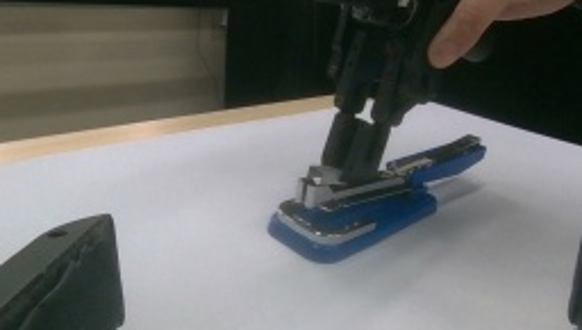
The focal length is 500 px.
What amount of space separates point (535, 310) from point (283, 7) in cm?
132.5

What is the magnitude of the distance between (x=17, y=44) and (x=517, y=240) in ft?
4.64

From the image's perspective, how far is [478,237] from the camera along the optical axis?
1.133 feet

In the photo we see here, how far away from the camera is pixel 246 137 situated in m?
0.48

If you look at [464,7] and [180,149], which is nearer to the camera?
[464,7]

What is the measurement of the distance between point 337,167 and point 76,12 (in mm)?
1376

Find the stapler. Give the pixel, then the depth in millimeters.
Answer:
[360,221], 315 millimeters

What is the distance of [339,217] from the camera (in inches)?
12.20

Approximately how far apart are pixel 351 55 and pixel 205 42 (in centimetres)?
153.2

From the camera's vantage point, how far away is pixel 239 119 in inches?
22.73

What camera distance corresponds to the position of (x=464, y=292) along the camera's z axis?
281 mm

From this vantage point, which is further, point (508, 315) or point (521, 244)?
point (521, 244)

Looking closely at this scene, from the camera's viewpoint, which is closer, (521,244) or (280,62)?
(521,244)

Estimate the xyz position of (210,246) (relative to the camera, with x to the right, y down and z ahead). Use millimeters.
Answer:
(-49, 50, 298)

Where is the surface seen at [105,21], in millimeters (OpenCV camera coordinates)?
(-553, -425, 1511)

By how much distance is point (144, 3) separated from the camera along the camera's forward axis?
55.59 inches

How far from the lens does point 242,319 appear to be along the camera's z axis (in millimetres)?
239

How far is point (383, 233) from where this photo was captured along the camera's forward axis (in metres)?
0.32
